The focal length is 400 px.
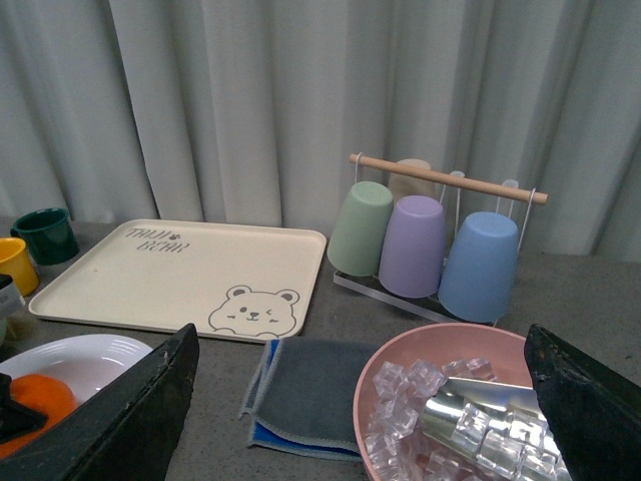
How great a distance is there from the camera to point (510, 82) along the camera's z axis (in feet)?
1.886

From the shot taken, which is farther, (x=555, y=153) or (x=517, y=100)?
(x=555, y=153)

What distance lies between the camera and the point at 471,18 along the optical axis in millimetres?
523

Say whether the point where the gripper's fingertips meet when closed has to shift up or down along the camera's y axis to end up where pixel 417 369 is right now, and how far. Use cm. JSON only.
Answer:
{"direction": "down", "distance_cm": 8.7}

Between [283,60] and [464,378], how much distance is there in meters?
0.486

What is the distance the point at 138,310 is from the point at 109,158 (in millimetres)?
294

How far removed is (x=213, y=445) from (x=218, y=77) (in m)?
0.473

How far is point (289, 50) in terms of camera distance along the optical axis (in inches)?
22.45

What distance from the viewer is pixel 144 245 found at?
2.271 ft

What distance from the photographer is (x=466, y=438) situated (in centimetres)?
29.2

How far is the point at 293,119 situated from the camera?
2.049 ft

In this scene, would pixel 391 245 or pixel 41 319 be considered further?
pixel 41 319

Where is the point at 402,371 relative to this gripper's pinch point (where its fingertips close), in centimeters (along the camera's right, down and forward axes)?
(6.2, 8.7, 24.4)

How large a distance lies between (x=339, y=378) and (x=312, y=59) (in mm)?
431

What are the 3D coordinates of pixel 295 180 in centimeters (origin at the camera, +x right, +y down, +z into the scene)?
(-4.3, -11.0, 68.2)

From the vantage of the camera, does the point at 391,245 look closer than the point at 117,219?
Yes

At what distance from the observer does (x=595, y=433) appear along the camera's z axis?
7.7cm

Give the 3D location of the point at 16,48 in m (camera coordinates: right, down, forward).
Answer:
(-0.477, -0.308, 0.620)

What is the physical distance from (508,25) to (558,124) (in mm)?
176

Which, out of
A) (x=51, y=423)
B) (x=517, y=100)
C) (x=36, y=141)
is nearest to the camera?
(x=51, y=423)

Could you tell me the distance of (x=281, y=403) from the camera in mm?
400

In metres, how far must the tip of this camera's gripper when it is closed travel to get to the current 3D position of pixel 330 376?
0.349

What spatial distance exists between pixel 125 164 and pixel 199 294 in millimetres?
285

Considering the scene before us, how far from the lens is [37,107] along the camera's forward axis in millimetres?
671

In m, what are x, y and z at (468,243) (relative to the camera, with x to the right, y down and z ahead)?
(0.155, -0.003, 0.419)

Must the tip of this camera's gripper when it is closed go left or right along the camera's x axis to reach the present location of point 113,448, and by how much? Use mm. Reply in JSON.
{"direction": "left", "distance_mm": 42}

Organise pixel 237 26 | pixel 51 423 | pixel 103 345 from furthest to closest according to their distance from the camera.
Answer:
1. pixel 237 26
2. pixel 103 345
3. pixel 51 423
